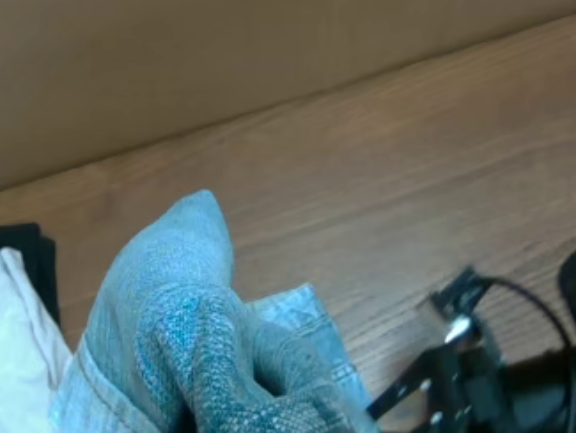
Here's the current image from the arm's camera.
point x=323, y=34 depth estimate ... 611 mm
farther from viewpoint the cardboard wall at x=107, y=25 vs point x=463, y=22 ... point x=463, y=22
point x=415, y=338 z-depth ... 568 mm
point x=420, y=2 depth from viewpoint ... 621 mm
